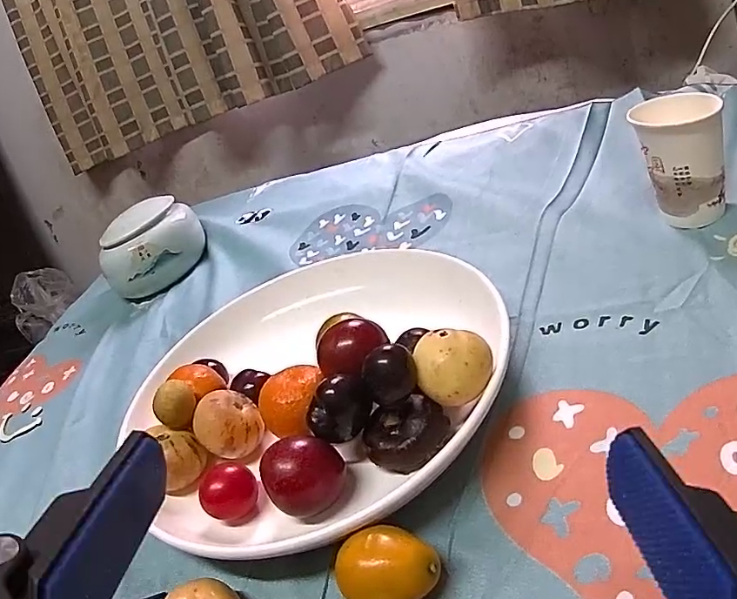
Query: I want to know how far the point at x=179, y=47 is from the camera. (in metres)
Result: Approx. 0.992 metres
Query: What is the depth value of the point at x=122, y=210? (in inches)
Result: Approx. 55.6 inches
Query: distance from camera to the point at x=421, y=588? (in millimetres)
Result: Approx. 189 millimetres
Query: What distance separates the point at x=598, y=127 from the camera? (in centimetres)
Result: Approx. 50.2 centimetres
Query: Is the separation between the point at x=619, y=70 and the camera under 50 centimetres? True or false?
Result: False
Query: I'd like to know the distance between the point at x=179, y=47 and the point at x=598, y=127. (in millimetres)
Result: Approx. 880 millimetres
